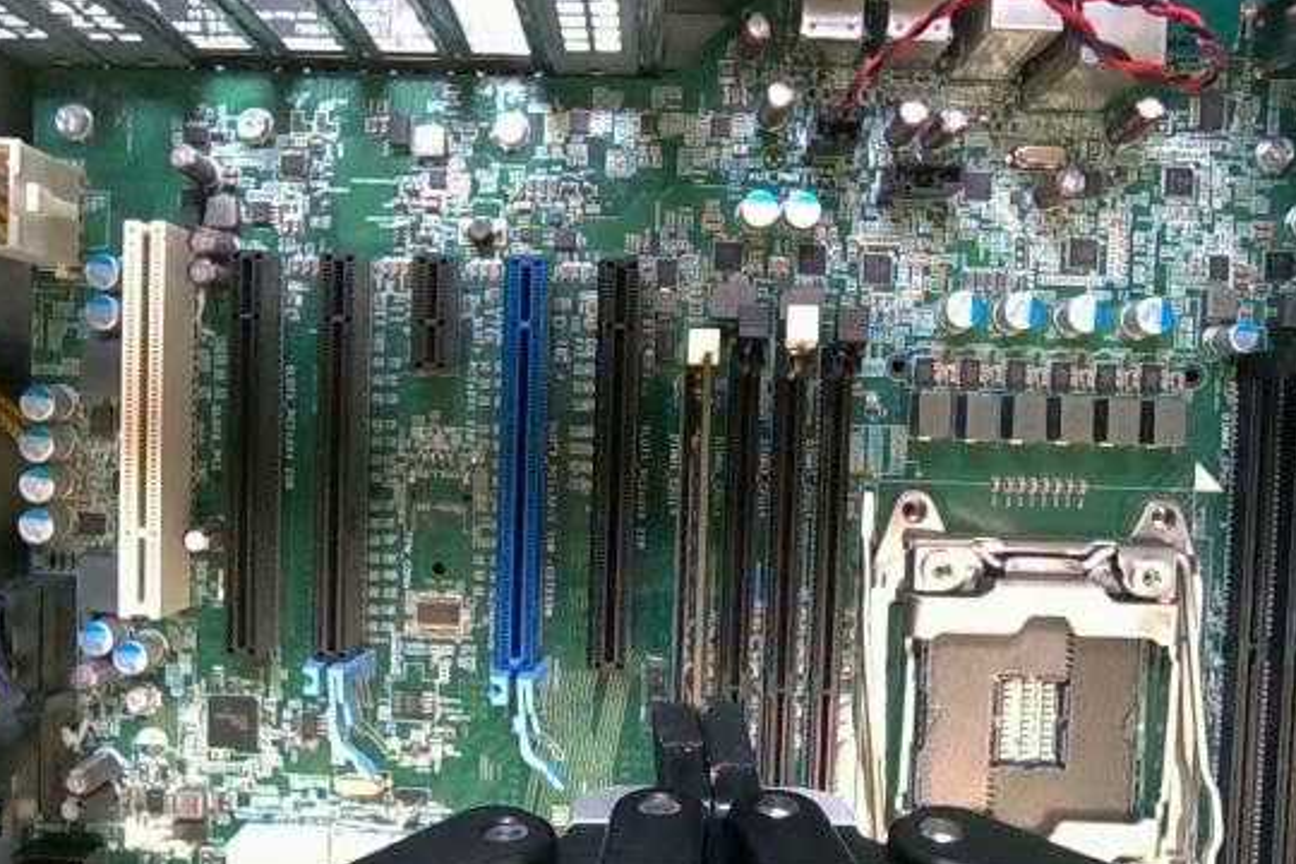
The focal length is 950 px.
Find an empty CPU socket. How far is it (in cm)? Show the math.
Location: (1033, 706)
Opposite edges: (902, 677), (1193, 688)
Apparent span = sqrt((1193 - 902)^2 + (688 - 677)^2) = 291 px
True span: about 6.7 cm
Distance = focal length * true span / apparent span = 950 * 6.7 / 291 = 21.9 cm
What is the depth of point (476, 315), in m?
0.214
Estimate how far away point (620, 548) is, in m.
0.206
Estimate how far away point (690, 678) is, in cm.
21.3
